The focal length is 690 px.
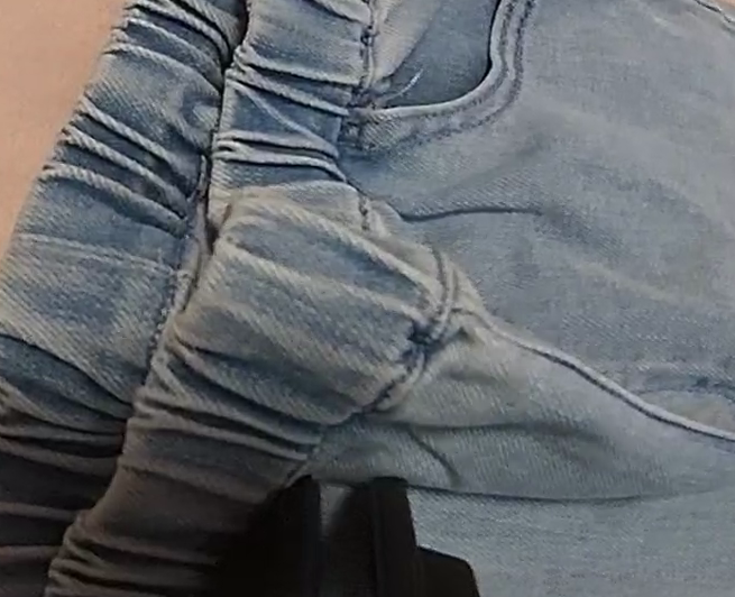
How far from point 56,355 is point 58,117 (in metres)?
0.08

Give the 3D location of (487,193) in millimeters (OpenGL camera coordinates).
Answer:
(26, 22, -146)

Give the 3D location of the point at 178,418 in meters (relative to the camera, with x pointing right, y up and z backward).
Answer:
(-0.025, -0.016, -0.088)

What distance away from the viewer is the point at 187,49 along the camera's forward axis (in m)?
0.12

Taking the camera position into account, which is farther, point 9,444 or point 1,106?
point 1,106

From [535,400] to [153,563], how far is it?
0.206 ft

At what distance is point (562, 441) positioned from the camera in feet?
0.37

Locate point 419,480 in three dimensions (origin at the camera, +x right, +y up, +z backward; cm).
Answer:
(0.9, -3.0, -11.3)

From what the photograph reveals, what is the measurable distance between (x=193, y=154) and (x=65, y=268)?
0.03 m

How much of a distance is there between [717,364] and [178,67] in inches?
4.85

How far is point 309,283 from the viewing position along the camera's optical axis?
88mm

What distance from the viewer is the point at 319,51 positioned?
0.13m

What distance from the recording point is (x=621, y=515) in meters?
0.13

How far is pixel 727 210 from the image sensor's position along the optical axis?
0.16m

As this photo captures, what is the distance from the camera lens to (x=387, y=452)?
0.350 feet

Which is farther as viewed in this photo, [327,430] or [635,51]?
[635,51]

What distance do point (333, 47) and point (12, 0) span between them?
0.10m

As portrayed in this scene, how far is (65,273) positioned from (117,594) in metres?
0.05

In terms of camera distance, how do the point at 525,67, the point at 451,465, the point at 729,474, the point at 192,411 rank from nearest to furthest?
the point at 192,411 < the point at 451,465 < the point at 729,474 < the point at 525,67

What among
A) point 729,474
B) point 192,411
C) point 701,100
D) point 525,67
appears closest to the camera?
point 192,411

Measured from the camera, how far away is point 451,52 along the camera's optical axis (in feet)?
0.51

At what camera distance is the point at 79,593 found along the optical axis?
89mm
